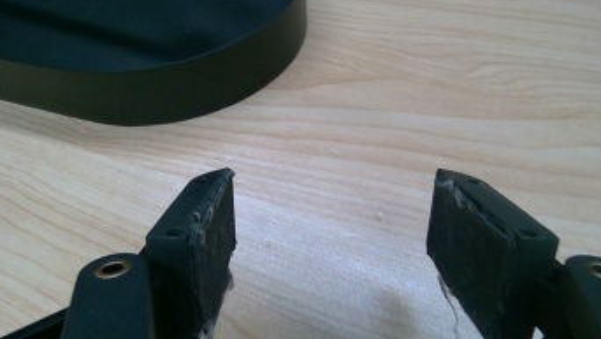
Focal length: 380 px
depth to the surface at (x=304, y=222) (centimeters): 13.7
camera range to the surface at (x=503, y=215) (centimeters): 7.4
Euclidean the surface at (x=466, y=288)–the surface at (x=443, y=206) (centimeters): 2.0
